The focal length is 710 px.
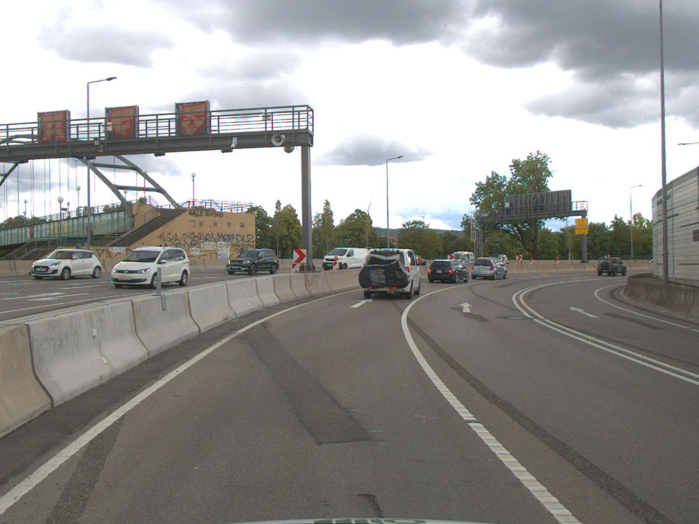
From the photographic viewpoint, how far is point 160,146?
102 feet

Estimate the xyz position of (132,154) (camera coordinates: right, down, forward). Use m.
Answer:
(-9.82, -4.62, 31.59)

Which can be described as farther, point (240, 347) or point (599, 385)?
point (240, 347)

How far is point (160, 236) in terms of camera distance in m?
55.1

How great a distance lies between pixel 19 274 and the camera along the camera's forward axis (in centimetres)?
3616

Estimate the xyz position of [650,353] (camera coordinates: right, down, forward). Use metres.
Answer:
(5.42, 1.56, 12.85)

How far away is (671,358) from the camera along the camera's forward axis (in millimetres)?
12066

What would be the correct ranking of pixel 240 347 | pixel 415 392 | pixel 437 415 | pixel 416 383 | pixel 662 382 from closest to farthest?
pixel 437 415 < pixel 415 392 < pixel 416 383 < pixel 662 382 < pixel 240 347

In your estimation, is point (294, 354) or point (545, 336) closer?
point (294, 354)

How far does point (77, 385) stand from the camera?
767 centimetres

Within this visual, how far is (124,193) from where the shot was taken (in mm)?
78971

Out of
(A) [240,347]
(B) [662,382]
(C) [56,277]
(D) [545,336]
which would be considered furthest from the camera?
(C) [56,277]

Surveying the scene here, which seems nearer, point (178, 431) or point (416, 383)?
point (178, 431)

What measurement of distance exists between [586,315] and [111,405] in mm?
17077

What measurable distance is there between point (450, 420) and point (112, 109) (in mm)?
29506

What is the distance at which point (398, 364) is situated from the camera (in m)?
10.5

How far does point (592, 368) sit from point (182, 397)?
6235 mm

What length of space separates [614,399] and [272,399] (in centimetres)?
394

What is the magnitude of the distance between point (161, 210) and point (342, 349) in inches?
2092

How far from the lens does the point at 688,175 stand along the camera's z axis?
28.0m

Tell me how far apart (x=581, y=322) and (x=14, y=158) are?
2636 centimetres

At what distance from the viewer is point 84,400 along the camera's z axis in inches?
296

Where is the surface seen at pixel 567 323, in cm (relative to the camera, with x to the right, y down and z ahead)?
(571, 154, 1863)
